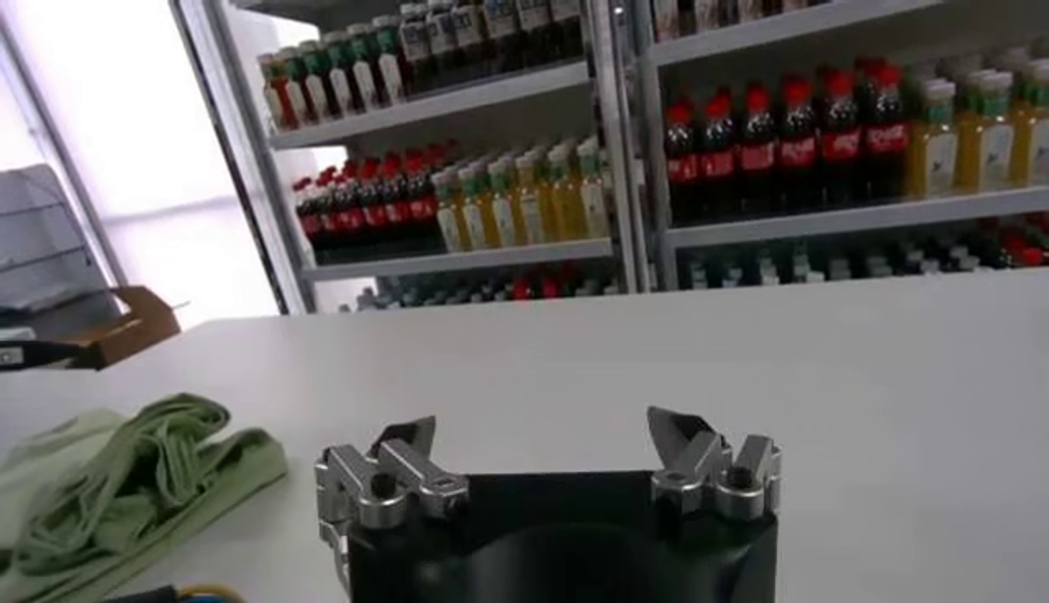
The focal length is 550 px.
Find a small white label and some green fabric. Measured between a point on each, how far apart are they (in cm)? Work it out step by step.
Small white label: pixel (995, 143), depth ≈ 90.5 cm
Green fabric: pixel (158, 484), depth ≈ 39.1 cm
Offset across the image ≈ 112.6 cm
Depth offset = 90.5 − 39.1 = 51.4 cm
Total distance = √(offset across the image² + depth offset²) = √(112.6² + 51.4²) = 123.8 cm
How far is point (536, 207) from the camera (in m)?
1.22
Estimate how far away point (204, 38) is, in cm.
207.4
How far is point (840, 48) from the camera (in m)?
1.18
